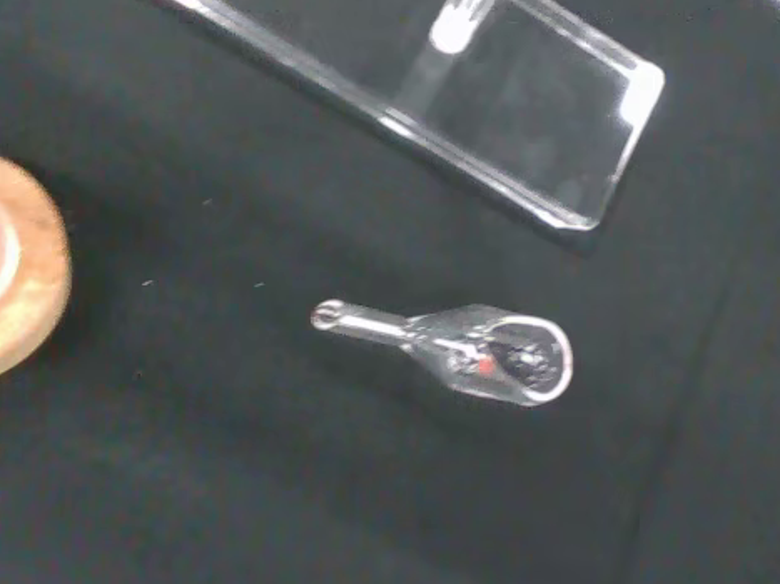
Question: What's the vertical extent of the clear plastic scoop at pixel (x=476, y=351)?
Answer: about 0.023 meters

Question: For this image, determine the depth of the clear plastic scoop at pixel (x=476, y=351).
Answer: about 0.410 meters

